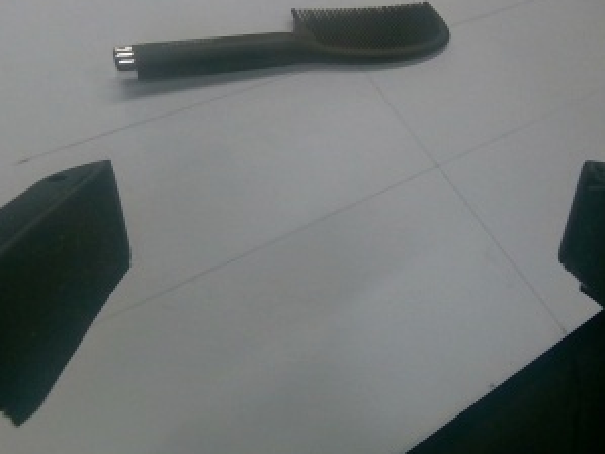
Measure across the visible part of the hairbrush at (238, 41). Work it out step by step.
Real size ≈ 21.4 cm
Edges: (113, 51), (446, 27)
Size in the image = √((446 − 113)² + (51 − 27)²) = 334 px
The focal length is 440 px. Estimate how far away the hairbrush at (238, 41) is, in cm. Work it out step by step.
Distance from the camera = focal length × real size / size in the image = 440 × 21.4 / 334 = 28.2 cm
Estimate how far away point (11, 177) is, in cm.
20.9
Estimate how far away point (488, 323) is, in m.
0.211
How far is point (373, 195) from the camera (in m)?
0.235
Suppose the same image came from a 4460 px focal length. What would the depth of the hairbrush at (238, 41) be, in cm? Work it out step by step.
Distance from the camera = focal length × real size / size in the image = 4460 × 21.4 / 334 = 285.8 cm
